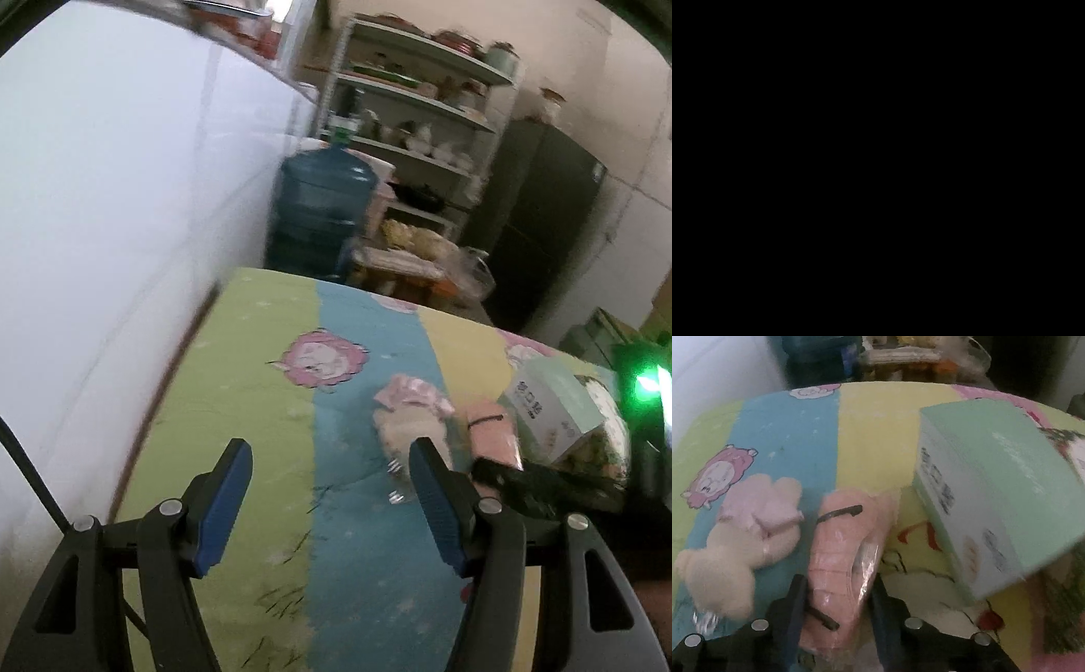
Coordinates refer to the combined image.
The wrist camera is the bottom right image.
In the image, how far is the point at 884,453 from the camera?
0.18 m

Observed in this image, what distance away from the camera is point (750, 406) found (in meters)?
0.24

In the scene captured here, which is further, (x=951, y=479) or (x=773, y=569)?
(x=773, y=569)

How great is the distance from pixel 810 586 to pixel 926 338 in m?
1.05

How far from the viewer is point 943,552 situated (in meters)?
0.13

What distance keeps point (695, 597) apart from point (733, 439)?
179mm

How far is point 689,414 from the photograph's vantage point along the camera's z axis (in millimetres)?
257

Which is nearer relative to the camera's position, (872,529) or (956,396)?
(872,529)

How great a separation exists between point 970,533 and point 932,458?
0.04 metres

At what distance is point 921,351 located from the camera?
0.67 meters

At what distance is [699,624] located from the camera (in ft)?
0.35

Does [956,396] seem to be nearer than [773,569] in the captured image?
No

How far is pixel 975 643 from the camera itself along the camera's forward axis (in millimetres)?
66

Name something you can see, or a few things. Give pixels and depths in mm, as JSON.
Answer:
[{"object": "pink pack", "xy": [847, 560], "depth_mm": 109}, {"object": "mint-green cardboard box", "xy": [984, 504], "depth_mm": 79}]

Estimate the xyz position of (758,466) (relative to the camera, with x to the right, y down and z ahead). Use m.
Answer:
(-0.103, -0.034, 0.179)

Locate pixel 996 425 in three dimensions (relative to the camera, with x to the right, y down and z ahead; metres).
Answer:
(0.061, -0.040, 0.099)

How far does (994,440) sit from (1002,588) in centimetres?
6.3

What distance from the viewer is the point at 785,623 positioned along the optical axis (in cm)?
7.3
